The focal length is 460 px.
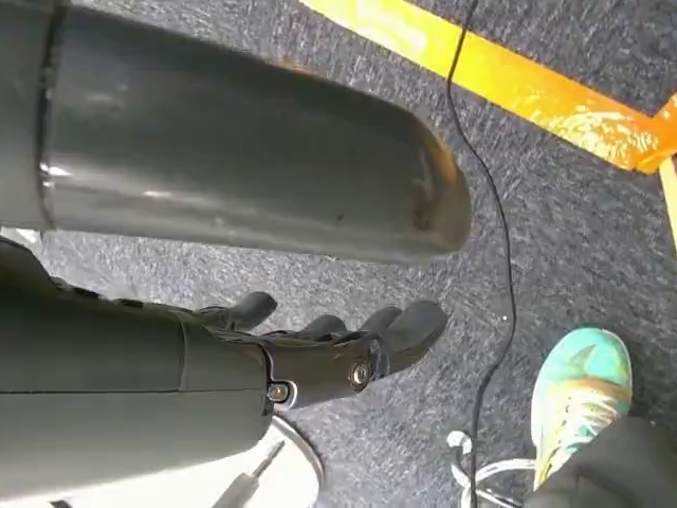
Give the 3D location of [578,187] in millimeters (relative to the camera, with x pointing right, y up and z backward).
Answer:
(295, 81, -575)

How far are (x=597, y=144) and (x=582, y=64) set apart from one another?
9.3cm

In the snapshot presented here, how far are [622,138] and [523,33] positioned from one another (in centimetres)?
16.4

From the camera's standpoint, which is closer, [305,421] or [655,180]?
[655,180]

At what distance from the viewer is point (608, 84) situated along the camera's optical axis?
51.5cm

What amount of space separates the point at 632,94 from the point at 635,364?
35.9cm

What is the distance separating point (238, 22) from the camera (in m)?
0.691

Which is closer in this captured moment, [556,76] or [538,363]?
[556,76]

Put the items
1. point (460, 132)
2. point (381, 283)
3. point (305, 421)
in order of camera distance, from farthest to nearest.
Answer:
point (305, 421), point (381, 283), point (460, 132)

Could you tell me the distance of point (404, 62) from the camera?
23.92 inches

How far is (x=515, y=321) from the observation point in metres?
0.692

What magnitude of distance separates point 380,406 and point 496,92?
2.013ft

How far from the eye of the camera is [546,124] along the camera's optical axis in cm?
56.2

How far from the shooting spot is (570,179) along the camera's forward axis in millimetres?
575

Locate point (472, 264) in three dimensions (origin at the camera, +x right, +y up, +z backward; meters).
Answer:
(0.197, -0.015, -0.685)

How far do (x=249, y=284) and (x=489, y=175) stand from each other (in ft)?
1.700

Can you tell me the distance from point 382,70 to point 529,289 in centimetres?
36.9

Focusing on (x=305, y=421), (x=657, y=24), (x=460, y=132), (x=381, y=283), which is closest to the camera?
(x=657, y=24)

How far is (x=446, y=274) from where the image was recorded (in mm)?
711

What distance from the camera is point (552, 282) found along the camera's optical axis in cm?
64.0

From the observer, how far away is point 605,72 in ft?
1.680

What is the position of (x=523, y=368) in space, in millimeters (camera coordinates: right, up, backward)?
(286, -179, -720)

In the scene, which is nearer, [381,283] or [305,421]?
[381,283]
